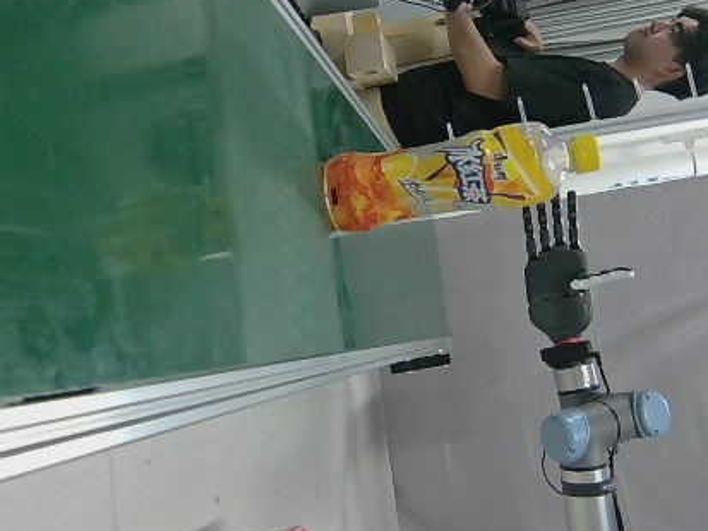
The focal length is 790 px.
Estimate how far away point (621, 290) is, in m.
1.69
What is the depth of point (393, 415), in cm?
174.3
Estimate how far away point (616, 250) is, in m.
1.70
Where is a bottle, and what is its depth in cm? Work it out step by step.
Location: (515, 167)
Edges: (455, 138), (467, 208)
Apparent span = √((467 − 455)² + (208 − 138)²) = 71 px
Physical span ≈ 5.9 cm
Distance = focal length × physical span / apparent span = 790 × 5.9 / 71 = 65.6 cm
